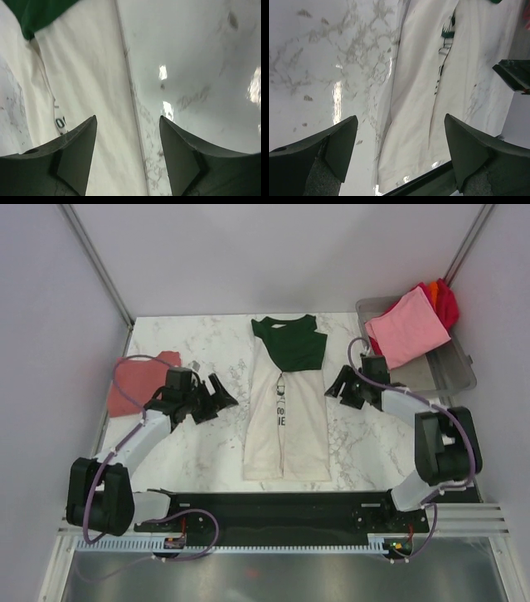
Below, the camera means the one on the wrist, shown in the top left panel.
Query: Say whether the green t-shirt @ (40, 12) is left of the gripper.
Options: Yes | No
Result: Yes
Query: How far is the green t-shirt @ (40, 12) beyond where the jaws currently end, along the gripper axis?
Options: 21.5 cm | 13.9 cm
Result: 13.9 cm
